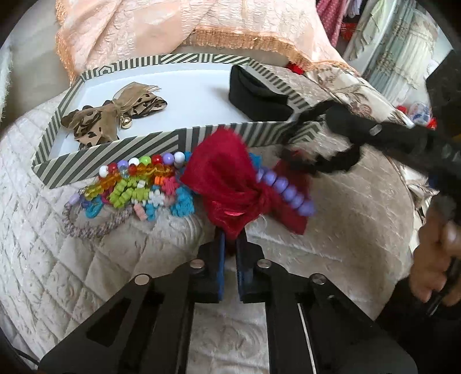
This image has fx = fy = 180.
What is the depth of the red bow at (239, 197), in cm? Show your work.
Actual span ≈ 3.9 cm
Opposite edges: (211, 221), (258, 182)
Span in pixels = sqrt((258 - 211)^2 + (221 - 182)^2) = 61 px
Depth = focal length * actual span / span in pixels = 180 * 3.9 / 61 = 11.5 cm
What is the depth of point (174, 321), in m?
0.05
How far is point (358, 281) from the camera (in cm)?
11.9
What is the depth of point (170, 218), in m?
0.13
